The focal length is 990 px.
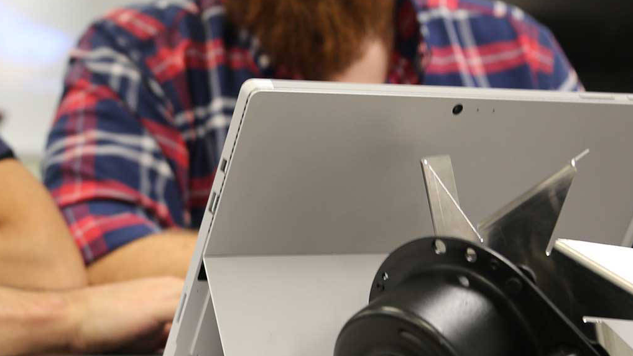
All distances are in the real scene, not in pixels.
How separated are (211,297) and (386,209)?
0.14 metres

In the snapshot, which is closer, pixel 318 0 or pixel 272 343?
pixel 272 343

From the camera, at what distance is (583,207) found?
30.8 inches

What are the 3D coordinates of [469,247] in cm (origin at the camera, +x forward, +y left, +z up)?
(56, -8, -4)

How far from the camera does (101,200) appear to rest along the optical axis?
1.23 m

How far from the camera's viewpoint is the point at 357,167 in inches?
26.2

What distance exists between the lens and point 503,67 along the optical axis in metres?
1.44

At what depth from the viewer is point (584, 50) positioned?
94.9 inches

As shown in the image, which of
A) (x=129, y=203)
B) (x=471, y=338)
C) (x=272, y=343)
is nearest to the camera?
(x=471, y=338)

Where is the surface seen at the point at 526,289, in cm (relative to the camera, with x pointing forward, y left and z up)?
(56, -12, -6)

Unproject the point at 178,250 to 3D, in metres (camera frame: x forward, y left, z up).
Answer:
(1.11, 0.16, -0.08)

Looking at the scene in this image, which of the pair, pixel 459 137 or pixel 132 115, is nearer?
pixel 459 137

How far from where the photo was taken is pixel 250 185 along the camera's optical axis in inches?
25.2

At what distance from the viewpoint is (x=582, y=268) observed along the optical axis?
1.89ft

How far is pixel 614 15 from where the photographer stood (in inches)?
92.0

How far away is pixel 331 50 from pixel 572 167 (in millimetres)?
828

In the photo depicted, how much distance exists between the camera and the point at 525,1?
98.8 inches

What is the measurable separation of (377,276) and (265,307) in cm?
9

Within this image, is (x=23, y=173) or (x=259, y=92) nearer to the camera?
(x=259, y=92)

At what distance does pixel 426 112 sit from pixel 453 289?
143 mm

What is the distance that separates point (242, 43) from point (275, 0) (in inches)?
3.0

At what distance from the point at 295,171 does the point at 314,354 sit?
13cm

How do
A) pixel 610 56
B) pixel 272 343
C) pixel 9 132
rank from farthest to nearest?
pixel 9 132 > pixel 610 56 > pixel 272 343
